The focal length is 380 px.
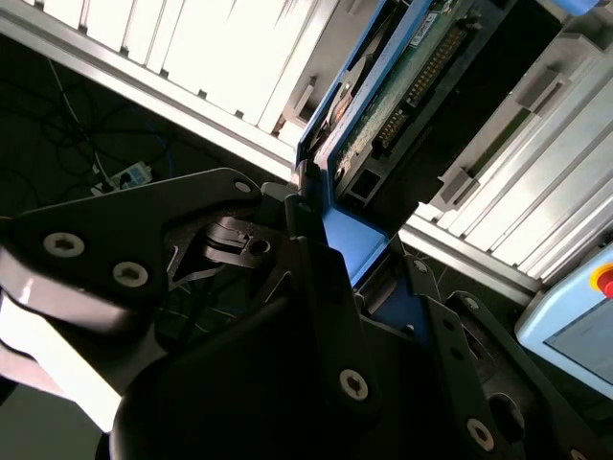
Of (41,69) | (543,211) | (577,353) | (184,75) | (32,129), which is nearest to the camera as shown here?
(184,75)

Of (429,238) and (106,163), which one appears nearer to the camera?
(429,238)

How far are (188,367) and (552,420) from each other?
82mm

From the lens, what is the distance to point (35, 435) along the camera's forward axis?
58.45 inches

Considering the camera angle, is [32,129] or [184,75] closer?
[184,75]

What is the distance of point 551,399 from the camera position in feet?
0.303

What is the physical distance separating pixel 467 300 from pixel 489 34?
0.252 feet

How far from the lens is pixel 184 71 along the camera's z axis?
359mm

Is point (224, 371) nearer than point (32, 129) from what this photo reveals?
Yes

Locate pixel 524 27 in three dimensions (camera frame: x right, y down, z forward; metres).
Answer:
(0.058, -0.053, 0.099)

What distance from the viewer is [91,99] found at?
1203mm

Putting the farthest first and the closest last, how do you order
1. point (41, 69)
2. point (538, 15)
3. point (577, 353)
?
1. point (41, 69)
2. point (577, 353)
3. point (538, 15)

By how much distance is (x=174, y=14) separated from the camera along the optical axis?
1.100 ft

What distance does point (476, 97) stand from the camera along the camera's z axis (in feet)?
0.356

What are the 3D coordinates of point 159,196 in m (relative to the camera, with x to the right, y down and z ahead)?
(-0.035, -0.008, 0.091)

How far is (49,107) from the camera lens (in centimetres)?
122.0

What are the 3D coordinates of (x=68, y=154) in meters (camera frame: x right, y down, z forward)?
(-0.815, -0.253, 1.292)

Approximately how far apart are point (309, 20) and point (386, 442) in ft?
1.133

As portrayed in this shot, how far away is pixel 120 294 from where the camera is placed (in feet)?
0.215

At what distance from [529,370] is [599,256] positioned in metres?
0.391

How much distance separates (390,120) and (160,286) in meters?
0.087

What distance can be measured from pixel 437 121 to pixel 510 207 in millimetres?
350

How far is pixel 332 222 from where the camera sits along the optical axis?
0.131m
